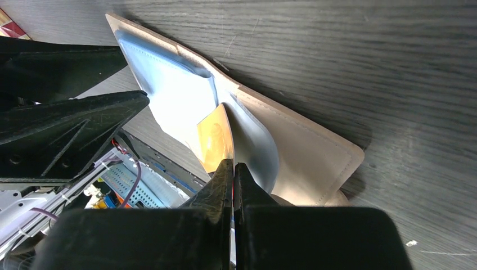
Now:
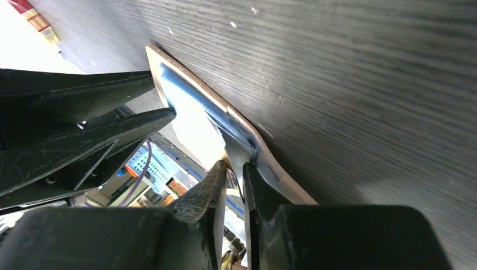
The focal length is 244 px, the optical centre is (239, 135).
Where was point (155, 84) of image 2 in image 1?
[126, 59]
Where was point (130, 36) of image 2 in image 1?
[101, 14]
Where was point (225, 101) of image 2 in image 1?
[184, 46]
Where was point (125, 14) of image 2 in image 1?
out of view
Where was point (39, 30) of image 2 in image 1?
hidden
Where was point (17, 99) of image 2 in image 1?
out of view
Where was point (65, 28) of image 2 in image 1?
hidden
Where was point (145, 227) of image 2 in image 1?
on the gripper
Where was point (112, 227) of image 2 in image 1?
on the gripper
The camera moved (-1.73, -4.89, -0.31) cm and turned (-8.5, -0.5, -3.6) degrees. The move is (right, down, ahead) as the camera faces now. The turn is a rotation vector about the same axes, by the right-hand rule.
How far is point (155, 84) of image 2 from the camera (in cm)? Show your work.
In image 1: (126, 59)
Lens distortion: small
Corrected for the turn = (126, 59) rotated by (8.5, 0.5, 3.6) degrees = (128, 10)
Parallax in y = 10 - 84 = -74 px
Pixels from centre = 10 - 135 = -125 px
Depth = (focal length * move down - pixels from centre * move ahead) / parallax = (244 * (-4.89) - (-125) * (-0.31)) / (-74) = (-1193.16 - 38.75) / (-74) = -1231.91 / (-74) = 16.6 cm
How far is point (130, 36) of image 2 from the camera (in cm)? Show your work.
In image 1: (101, 14)
Lens distortion: small
Corrected for the turn = (101, 14) rotated by (8.5, 0.5, 3.6) degrees = (101, -44)
Parallax in y = -44 - 36 = -80 px
Pixels from centre = -44 - 135 = -179 px
Depth = (focal length * move down - pixels from centre * move ahead) / parallax = (244 * (-4.89) - (-179) * (-0.31)) / (-80) = (-1193.16 - 55.49) / (-80) = -1248.65 / (-80) = 15.6 cm
